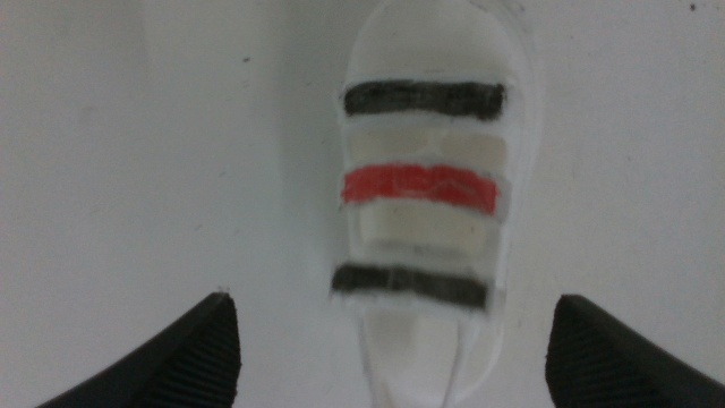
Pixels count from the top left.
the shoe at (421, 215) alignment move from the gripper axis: 1 centimetre to the right; 3 centimetres up
